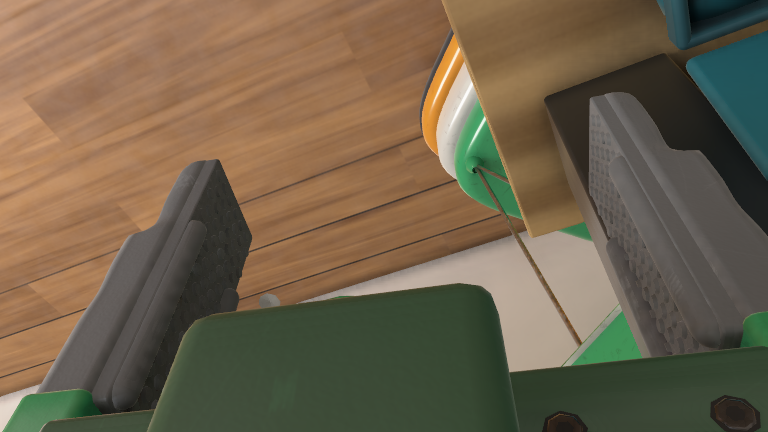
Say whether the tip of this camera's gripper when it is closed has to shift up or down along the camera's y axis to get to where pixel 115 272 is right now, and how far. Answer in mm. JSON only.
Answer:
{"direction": "down", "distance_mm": 23}

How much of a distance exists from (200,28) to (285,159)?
0.306m

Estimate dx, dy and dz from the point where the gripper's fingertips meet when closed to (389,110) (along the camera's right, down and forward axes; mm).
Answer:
(5, -197, 1008)

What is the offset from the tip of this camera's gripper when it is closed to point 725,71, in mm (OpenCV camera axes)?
(104, -35, 32)

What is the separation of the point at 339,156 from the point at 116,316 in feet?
3.711

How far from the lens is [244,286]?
57.84 inches

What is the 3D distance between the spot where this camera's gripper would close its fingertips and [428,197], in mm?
1144

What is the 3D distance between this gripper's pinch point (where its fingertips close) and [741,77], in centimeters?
11.5

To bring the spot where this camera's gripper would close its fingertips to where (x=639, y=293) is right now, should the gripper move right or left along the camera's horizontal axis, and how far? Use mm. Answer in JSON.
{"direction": "right", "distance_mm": 46}

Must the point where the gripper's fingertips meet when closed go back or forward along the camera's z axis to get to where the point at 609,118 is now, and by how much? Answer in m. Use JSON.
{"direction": "back", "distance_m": 0.025}

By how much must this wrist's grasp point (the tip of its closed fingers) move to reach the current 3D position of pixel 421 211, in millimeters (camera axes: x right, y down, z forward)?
(78, 1, 1164)

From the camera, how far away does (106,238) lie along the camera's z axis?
1.372 metres

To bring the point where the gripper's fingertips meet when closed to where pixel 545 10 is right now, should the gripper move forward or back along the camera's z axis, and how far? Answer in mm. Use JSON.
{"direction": "forward", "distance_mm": 66}

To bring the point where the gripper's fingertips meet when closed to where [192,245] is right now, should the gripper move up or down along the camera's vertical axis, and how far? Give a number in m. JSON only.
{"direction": "down", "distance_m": 0.018}

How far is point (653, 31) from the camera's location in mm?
229

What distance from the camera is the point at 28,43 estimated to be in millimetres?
1081

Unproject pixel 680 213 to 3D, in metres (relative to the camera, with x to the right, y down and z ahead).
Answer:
(0.052, 0.000, 0.103)

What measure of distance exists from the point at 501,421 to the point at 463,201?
50.09 inches

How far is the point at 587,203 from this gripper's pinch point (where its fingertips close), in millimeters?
79

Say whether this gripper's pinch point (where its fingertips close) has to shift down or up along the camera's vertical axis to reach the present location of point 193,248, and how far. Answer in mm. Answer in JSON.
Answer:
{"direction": "down", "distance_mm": 19}
